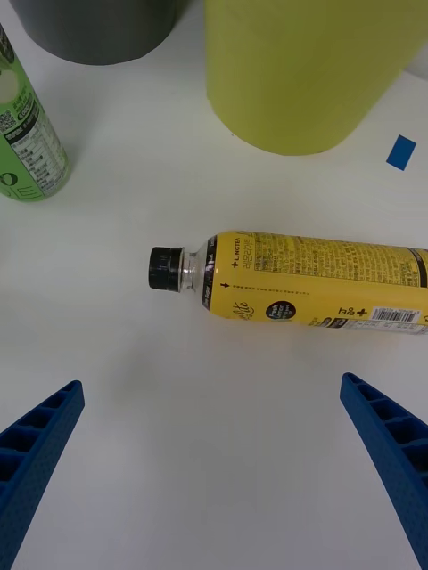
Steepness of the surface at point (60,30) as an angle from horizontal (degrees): 81
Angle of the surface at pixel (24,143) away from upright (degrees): 0
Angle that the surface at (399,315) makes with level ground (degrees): 49
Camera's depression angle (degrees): 73
